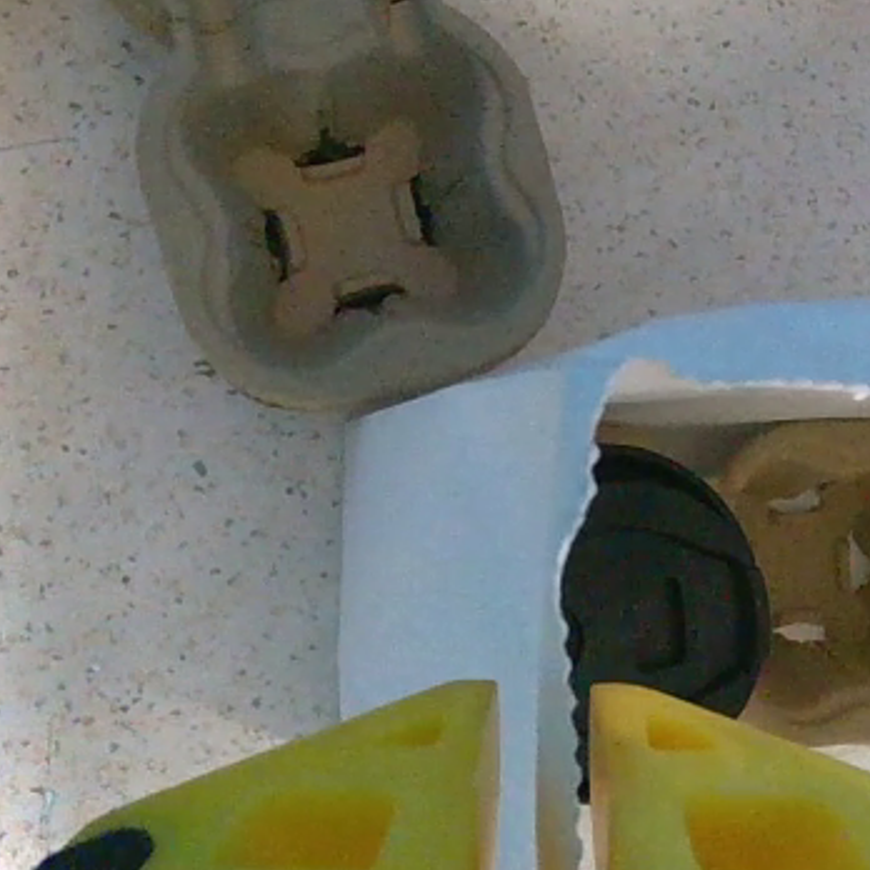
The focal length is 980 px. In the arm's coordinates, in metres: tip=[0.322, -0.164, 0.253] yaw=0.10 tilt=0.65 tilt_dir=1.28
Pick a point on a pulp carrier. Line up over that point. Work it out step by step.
Pulp carrier: at (868, 568)
Where the gripper would land: (348, 567)
Offset right in the image: about 0.153 m
Offset up in the image: about 0.002 m
Image right, in the arm's axes = (cos(yaw), sin(yaw)) = (cos(0.10), sin(0.10)) = (0.995, 0.100)
Image up, in the arm's axes = (-sin(yaw), cos(yaw)) = (-0.100, 0.995)
Move = offset right * image right + offset up * image up = 0.153 * (0.995, 0.100) + 0.002 * (-0.100, 0.995) = (0.152, 0.017) m
Target = tip + move = (0.322, -0.164) + (0.152, 0.017) = (0.474, -0.147) m
Length of the move = sqrt(0.152^2 + 0.017^2) = 0.153 m
Already lined up (within 0.02 m)? 0.153 >= 0.02, so no
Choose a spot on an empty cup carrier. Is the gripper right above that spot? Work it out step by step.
Empty cup carrier: at (331, 156)
Where the gripper would land: (348, 567)
Offset right in the image: about -0.012 m
Offset up in the image: about 0.126 m
Image right, in the arm's axes = (cos(yaw), sin(yaw)) = (cos(0.10), sin(0.10)) = (0.995, 0.100)
Image up, in the arm's axes = (-sin(yaw), cos(yaw)) = (-0.100, 0.995)
Move = offset right * image right + offset up * image up = -0.012 * (0.995, 0.100) + 0.126 * (-0.100, 0.995) = (-0.025, 0.124) m
Target = tip + move = (0.322, -0.164) + (-0.025, 0.124) = (0.297, -0.040) m
Length of the move = sqrt((-0.025)^2 + 0.124^2) = 0.126 m
Lined up (within 0.02 m)? 0.126 >= 0.02, so no
